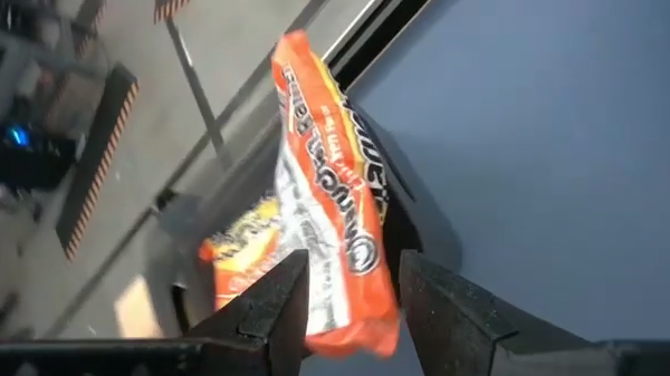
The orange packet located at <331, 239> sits 3.2 cm from the gripper's fingertips.
